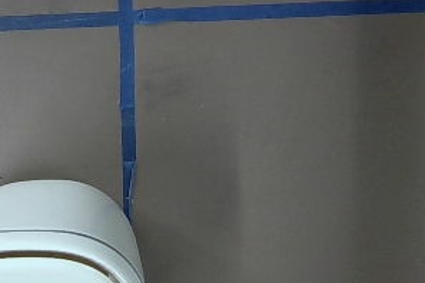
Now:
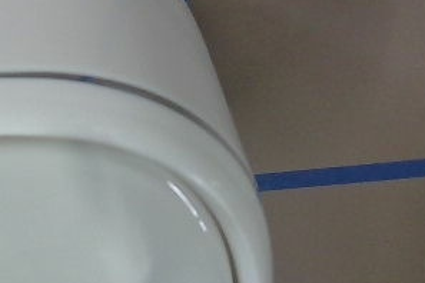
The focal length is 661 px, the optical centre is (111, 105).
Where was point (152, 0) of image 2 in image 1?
[109, 216]
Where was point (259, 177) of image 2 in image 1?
out of view
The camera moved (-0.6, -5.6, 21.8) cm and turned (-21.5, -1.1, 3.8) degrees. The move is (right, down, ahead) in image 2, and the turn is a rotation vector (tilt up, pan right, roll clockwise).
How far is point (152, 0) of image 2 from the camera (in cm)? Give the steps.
Same point in image 1: (109, 216)
Lens distortion: small
Without the rotation = (109, 216) rotated by (21.5, 1.1, -3.8) degrees = (121, -35)
Disparity in y = -35 - 0 = -35 px
Pixels from centre = -35 - 105 = -140 px
Depth = (focal length · move down - pixels from centre · move ahead) / disparity = (661 · (-5.6) - (-140) · 21.8) / (-35) = (-3701.6 - (-3052)) / (-35) = -649.6 / (-35) = 18.6 cm
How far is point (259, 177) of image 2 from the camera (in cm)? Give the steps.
Same point in image 1: out of view, so can't triangulate
Depth by eye ≈ 29.6 cm
